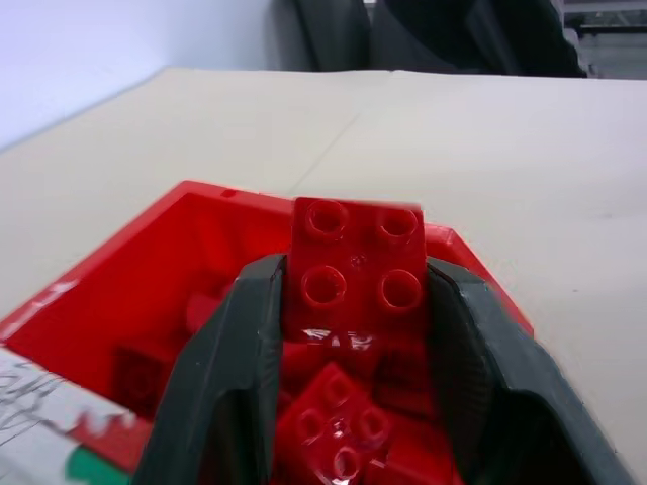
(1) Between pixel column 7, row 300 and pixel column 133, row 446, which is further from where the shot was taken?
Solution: Pixel column 7, row 300.
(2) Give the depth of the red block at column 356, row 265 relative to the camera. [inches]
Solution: 3.5 in.
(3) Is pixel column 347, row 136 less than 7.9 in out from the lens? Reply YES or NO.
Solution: NO.
